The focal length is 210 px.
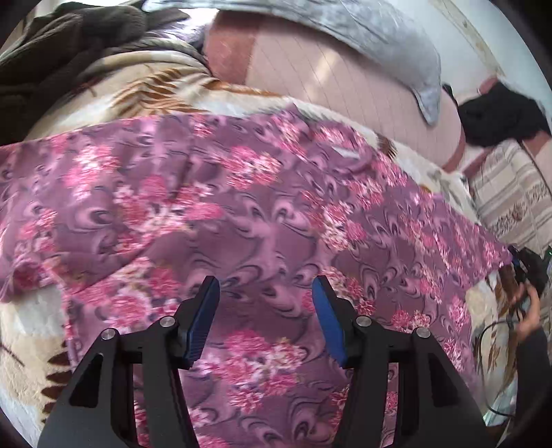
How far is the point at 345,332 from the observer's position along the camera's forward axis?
71 mm

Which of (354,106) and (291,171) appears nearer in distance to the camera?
(291,171)

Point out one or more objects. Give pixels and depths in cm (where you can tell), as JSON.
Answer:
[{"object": "grey pillow", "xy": [379, 45]}, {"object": "purple floral garment", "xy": [269, 214], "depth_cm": 17.2}, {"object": "cream leaf-patterned blanket", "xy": [31, 344]}]

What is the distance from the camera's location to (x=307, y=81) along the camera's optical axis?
0.345m

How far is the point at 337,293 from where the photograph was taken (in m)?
0.155

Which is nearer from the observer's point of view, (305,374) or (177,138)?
(305,374)

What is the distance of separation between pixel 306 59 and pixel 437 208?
367mm

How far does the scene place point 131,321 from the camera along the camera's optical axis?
0.099 metres

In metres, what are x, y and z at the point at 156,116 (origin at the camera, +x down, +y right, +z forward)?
(-0.115, -0.119, 0.180)

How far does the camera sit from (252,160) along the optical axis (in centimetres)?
20.2

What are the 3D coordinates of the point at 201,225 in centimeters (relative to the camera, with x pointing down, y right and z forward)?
(0.1, -4.9, 14.9)

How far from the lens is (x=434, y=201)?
29.0 cm

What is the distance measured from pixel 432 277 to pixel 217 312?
9.73 inches

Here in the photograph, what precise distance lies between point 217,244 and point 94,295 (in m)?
0.096

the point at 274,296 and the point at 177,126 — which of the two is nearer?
the point at 274,296

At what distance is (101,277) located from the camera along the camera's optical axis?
101mm

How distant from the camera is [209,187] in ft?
0.560

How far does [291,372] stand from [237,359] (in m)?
0.038
